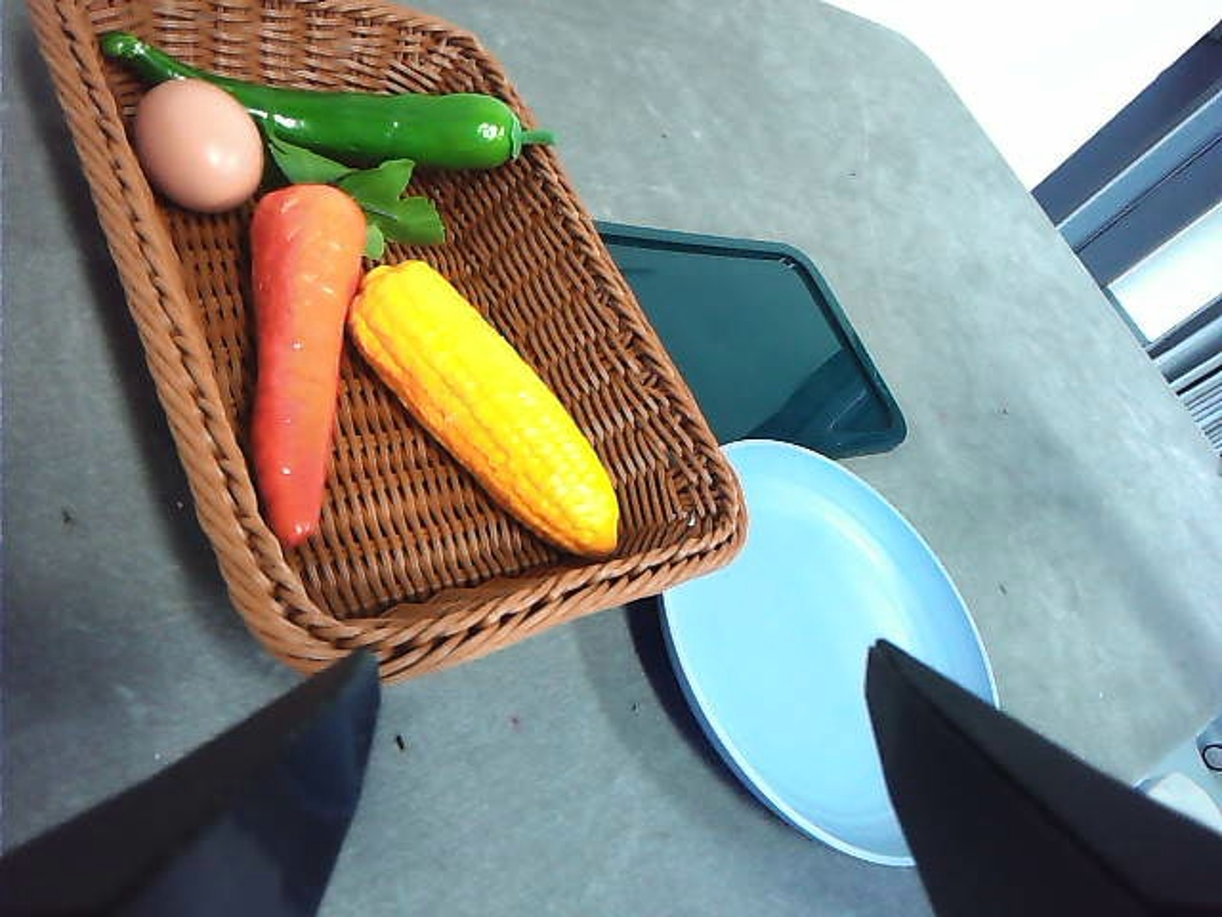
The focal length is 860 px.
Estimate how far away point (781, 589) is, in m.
0.424
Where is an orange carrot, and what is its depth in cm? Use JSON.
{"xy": [308, 228], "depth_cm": 31.5}
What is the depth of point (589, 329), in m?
0.379
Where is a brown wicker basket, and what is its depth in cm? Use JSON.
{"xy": [417, 572], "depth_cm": 31.1}
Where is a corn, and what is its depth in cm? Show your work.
Pixel: (461, 377)
Opposite edges: (367, 277), (615, 545)
Apparent size = √((615 − 367)² + (545 − 277)²) = 365 px
True size ≈ 13.7 cm
Distance = focal length × true size ÷ apparent size = 860 × 13.7 ÷ 365 = 32.3 cm
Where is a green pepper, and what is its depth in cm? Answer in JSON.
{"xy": [461, 128], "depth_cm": 37.8}
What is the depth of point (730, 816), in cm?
34.4
